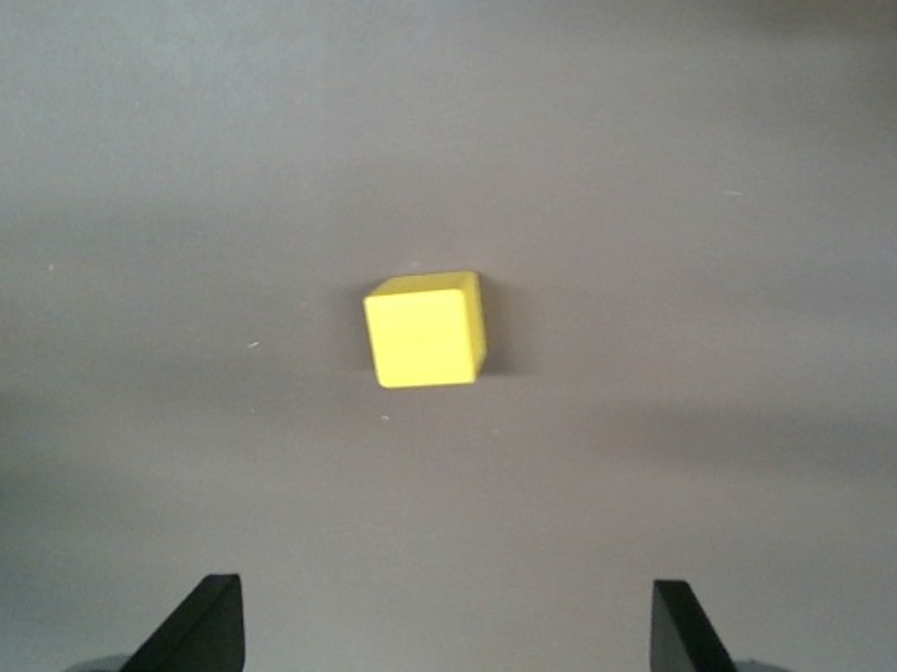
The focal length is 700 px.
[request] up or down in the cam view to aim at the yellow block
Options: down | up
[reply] up
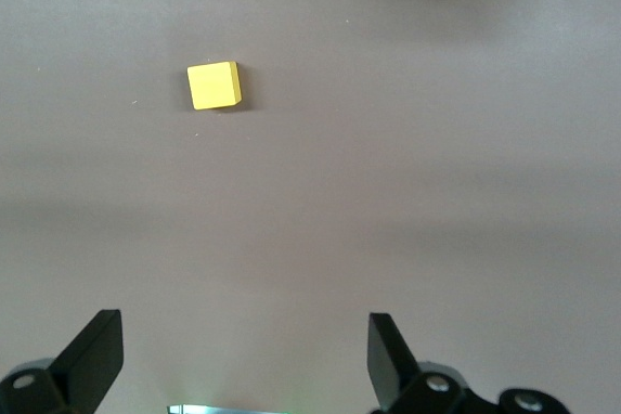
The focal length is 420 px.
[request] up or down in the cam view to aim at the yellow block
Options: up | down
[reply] up
